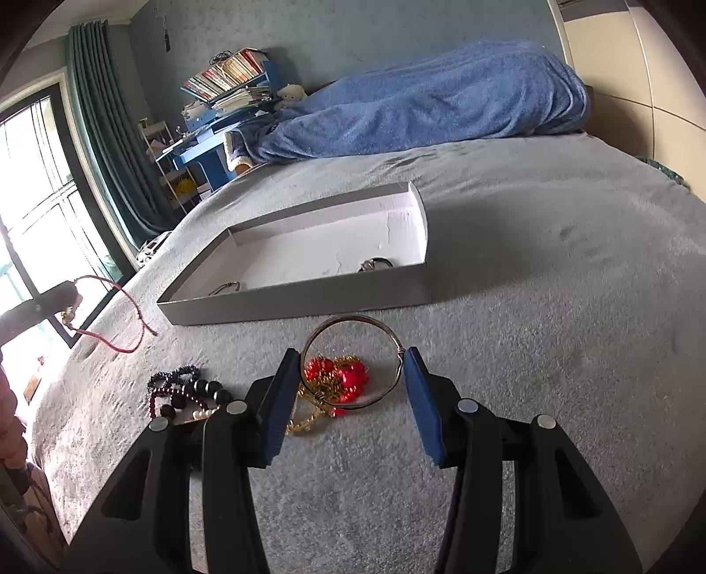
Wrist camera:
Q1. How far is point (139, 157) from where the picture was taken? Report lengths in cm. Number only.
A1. 142.8

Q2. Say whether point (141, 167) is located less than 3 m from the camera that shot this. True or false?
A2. true

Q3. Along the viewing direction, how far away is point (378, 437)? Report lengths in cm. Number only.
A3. 13.0

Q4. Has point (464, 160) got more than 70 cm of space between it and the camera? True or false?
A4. false

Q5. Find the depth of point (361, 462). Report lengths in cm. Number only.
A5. 12.1

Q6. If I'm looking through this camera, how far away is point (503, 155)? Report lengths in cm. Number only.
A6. 46.3

